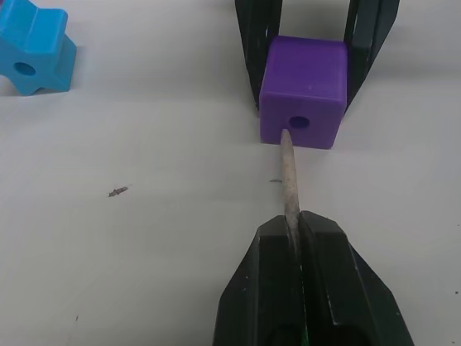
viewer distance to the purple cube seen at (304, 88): 10.8 centimetres
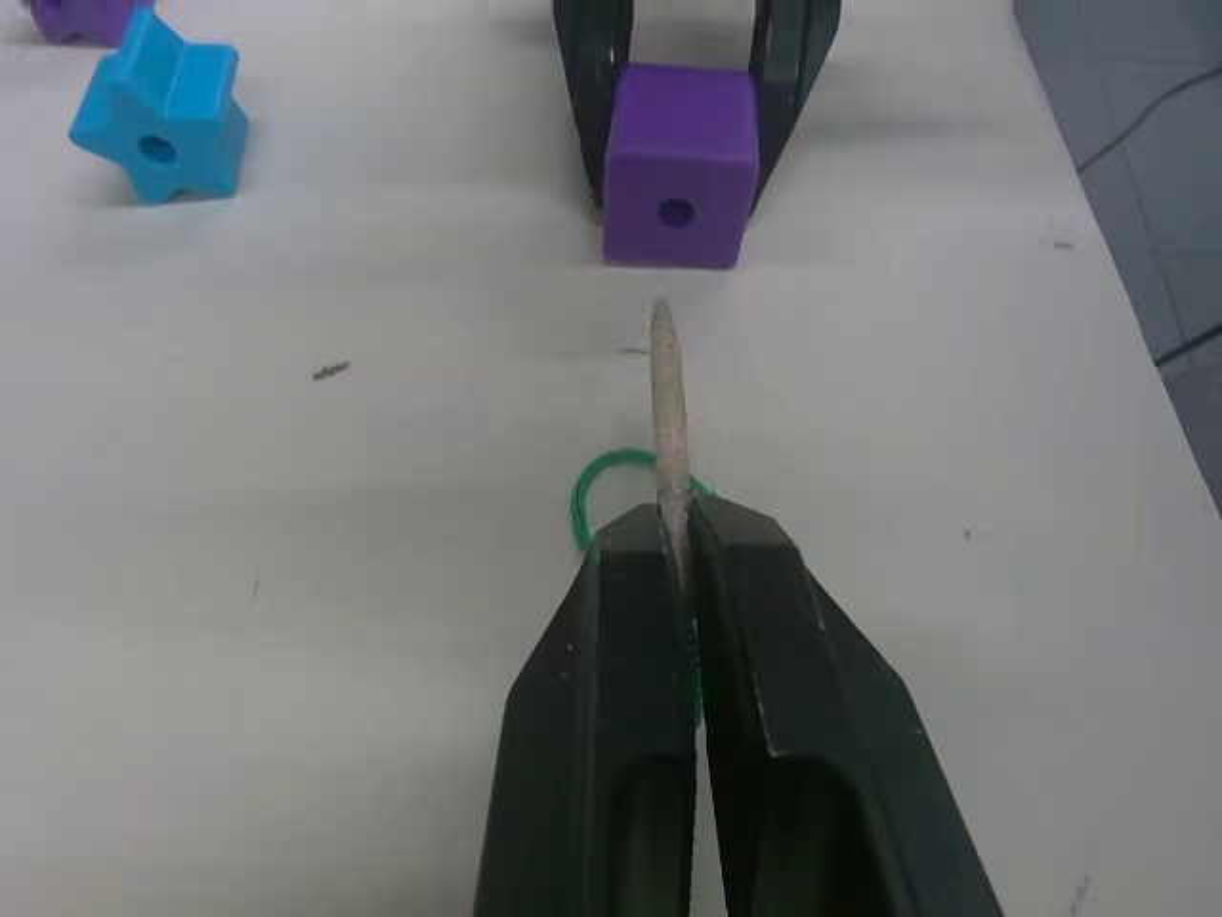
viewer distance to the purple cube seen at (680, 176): 14.2 centimetres
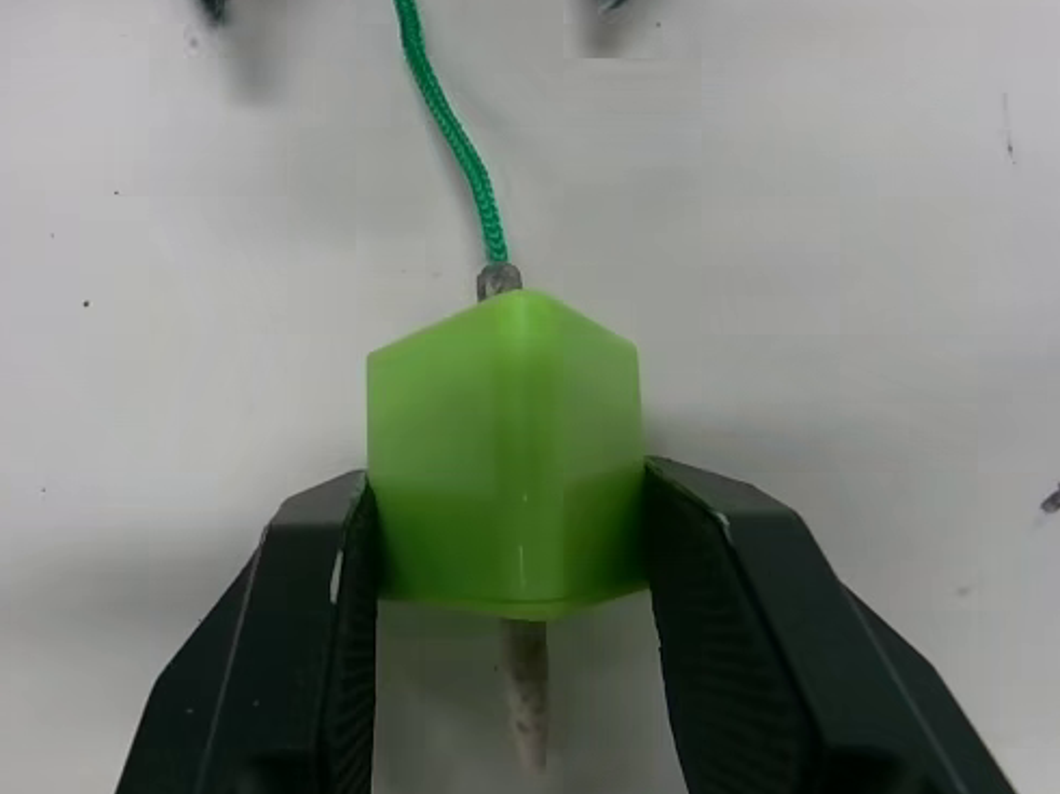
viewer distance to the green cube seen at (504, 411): 7.8 centimetres
